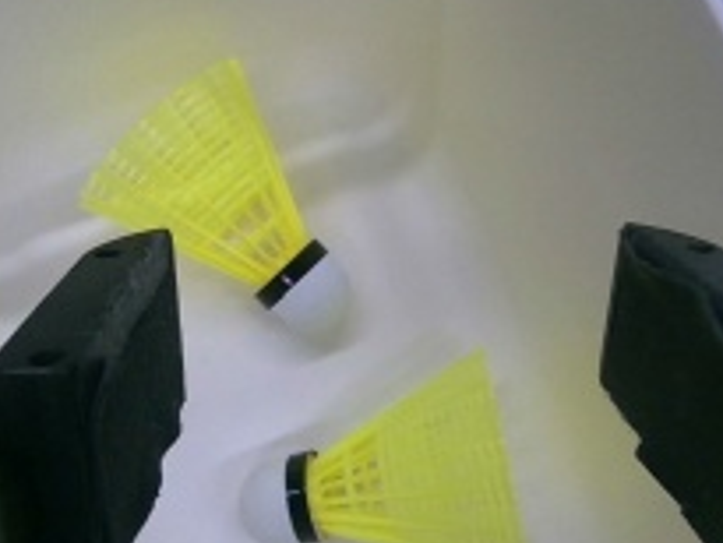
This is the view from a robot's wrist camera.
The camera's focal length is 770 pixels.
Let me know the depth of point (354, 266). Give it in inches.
Maybe 10.2 inches.
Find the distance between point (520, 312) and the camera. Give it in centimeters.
Close to 24.4 centimeters.
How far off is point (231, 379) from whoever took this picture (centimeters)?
It's 24.6 centimeters away.
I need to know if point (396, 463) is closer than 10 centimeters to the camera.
no
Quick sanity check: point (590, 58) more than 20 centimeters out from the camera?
no
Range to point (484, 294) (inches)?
9.9 inches from the camera.
